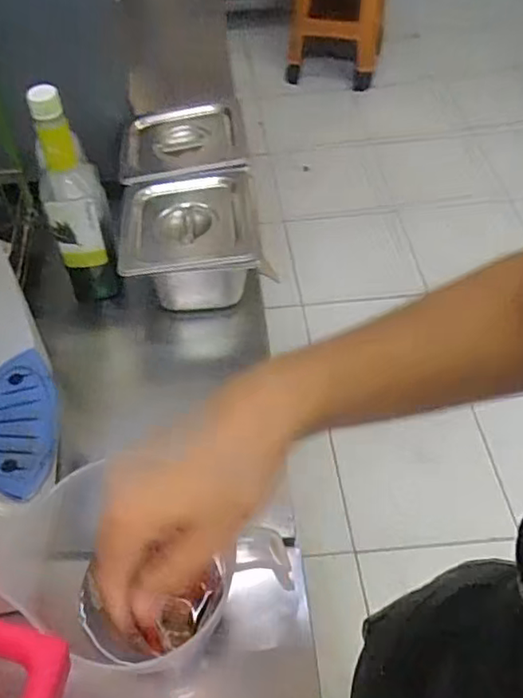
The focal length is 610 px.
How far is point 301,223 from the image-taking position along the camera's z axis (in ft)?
6.747

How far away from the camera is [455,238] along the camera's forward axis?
6.985 feet

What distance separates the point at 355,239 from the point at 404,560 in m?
1.082

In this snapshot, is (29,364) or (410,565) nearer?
(29,364)

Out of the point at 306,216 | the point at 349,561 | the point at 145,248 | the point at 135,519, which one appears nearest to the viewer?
the point at 135,519

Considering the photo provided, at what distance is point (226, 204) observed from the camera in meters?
0.758

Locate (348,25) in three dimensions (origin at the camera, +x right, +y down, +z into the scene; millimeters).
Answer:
(335, -1271, 2529)

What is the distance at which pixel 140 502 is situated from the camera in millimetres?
299

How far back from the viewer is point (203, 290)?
74.8cm

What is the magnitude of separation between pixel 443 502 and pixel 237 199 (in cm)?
98.9

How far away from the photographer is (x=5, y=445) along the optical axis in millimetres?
550

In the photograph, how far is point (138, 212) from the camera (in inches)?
29.84

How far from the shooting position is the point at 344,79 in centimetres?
265.6

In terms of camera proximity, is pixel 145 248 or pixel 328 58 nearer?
pixel 145 248

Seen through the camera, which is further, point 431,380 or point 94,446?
point 94,446

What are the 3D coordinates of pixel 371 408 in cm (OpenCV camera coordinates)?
(6.2, 3.4, 35.1)

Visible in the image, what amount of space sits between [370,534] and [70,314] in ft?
3.052

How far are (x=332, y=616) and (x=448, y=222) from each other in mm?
1350

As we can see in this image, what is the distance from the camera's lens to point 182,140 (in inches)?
33.74

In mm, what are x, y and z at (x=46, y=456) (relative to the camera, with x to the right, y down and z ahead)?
(-201, 101, 547)

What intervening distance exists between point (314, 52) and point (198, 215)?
2103 millimetres

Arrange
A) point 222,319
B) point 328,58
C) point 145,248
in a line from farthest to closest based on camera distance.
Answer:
point 328,58 > point 222,319 > point 145,248

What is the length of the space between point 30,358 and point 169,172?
1.081ft
